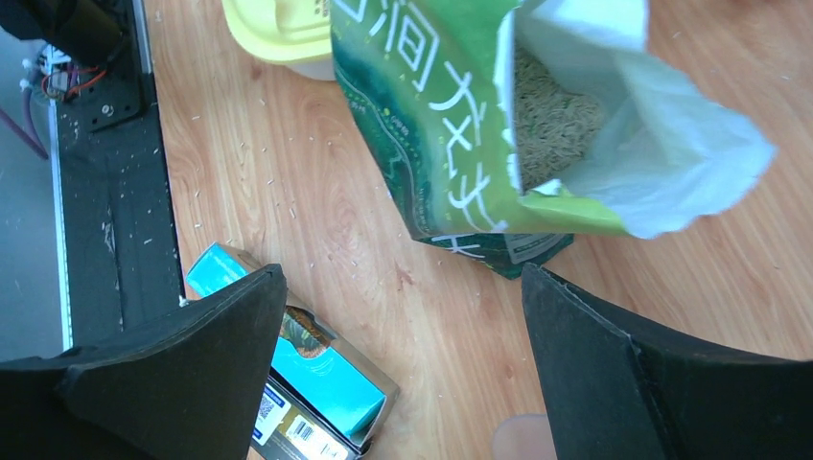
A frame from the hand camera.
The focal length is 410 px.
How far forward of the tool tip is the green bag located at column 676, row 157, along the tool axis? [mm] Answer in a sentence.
Along where the gripper points, the separation between its tips and the green bag located at column 676, row 157 is 17 mm.
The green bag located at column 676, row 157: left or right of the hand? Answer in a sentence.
The lateral correction needed for the green bag located at column 676, row 157 is to the right.
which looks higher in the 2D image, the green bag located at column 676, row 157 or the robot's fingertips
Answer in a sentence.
The green bag located at column 676, row 157 is higher in the 2D image.
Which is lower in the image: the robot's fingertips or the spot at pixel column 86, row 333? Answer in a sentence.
The spot at pixel column 86, row 333 is lower in the image.
